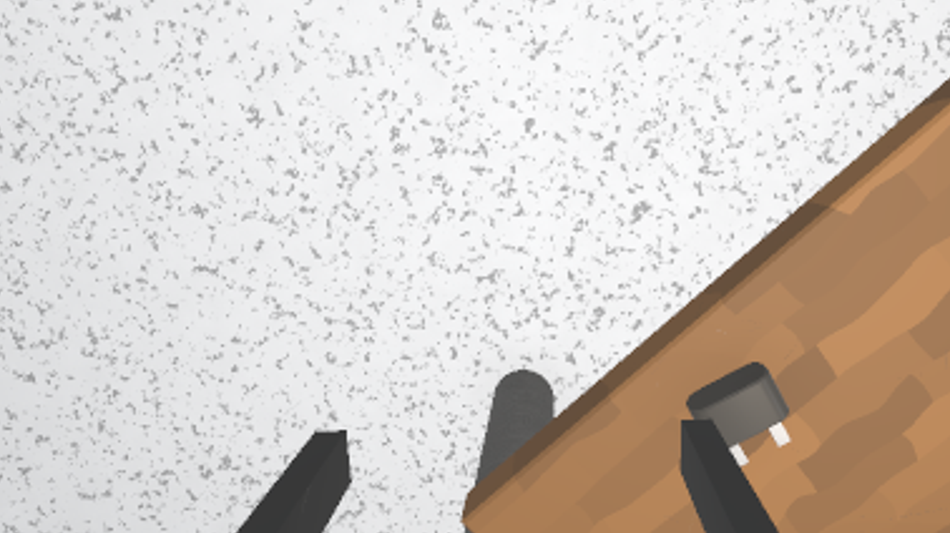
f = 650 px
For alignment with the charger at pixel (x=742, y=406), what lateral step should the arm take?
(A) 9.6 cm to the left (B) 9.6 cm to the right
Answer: B
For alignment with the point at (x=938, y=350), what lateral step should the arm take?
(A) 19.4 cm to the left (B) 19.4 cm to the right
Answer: B
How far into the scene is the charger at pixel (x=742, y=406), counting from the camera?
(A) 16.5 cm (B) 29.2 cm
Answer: B
